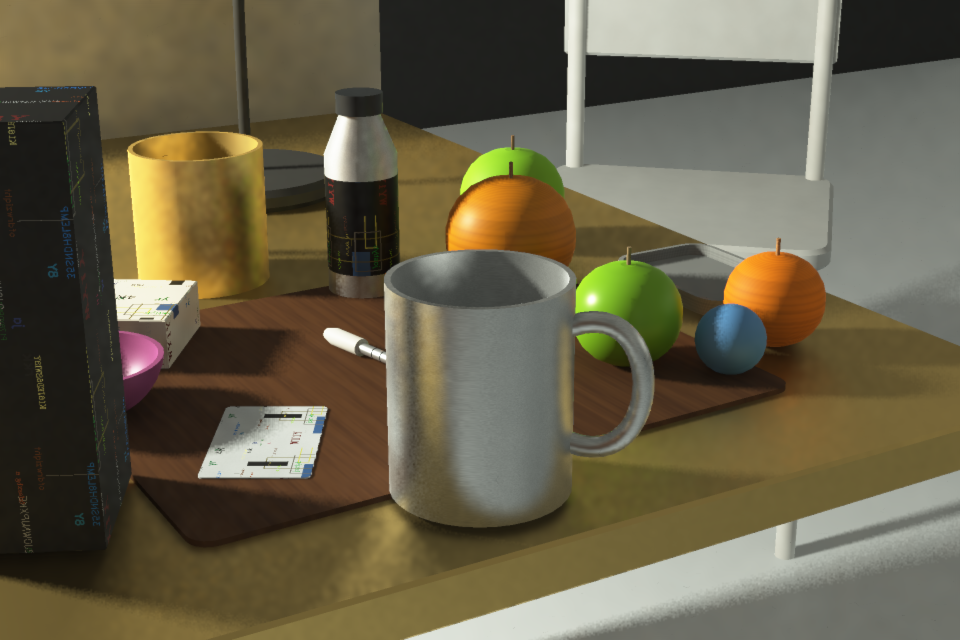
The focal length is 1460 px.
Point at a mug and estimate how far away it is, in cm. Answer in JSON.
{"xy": [492, 385], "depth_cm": 62.5}
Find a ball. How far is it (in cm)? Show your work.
Pixel: (730, 339)
Opposite edges: (695, 339), (766, 339)
Apparent size = 766 - 695 = 71 px
True size ≈ 3.9 cm
Distance from the camera = focal length × true size / apparent size = 1460 × 3.9 / 71 = 80.2 cm
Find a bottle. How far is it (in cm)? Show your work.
Pixel: (361, 196)
Opposite edges: (358, 87), (364, 297)
Apparent size = √((364 - 358)² + (297 - 87)²) = 210 px
True size ≈ 13.4 cm
Distance from the camera = focal length × true size / apparent size = 1460 × 13.4 / 210 = 93.2 cm
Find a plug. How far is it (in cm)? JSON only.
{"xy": [353, 344], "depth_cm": 84.2}
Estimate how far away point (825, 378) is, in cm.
82.1
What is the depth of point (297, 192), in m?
1.15
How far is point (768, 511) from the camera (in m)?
0.70
